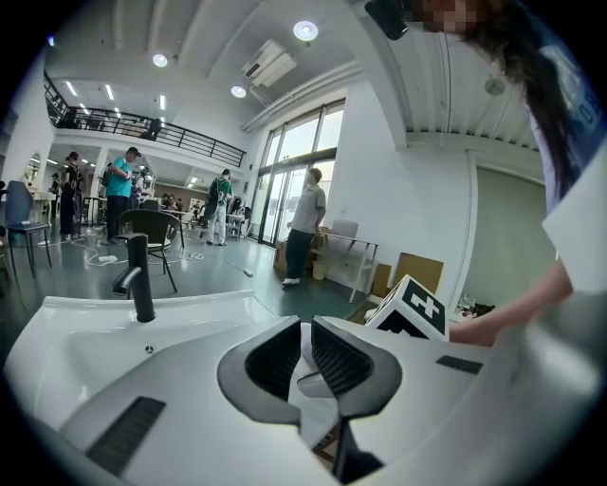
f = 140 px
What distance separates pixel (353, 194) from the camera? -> 2.354 meters.
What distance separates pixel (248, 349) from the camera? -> 0.063 meters.
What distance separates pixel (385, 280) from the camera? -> 1.950 meters.
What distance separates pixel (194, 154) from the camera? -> 3.724 meters.
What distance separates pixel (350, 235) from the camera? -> 2.046 meters.
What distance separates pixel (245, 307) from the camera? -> 0.365 meters.
